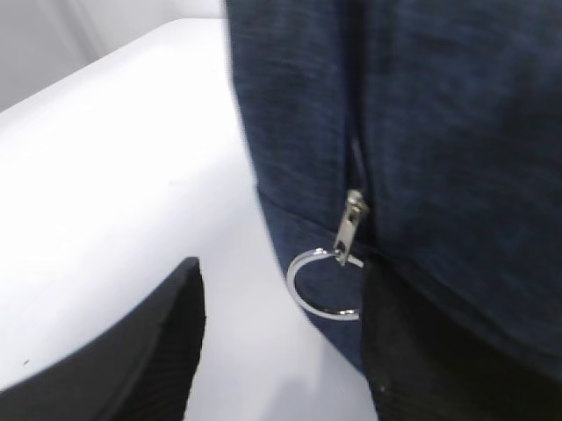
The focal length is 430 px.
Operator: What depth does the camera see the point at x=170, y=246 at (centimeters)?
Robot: 28.2 cm
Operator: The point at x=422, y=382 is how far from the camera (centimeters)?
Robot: 7.4 cm
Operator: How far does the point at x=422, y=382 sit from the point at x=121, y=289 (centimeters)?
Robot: 22.6 cm
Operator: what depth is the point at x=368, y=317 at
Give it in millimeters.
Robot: 111 mm
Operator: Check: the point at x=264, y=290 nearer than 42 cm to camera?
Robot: Yes
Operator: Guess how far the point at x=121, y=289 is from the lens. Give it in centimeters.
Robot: 26.3 cm
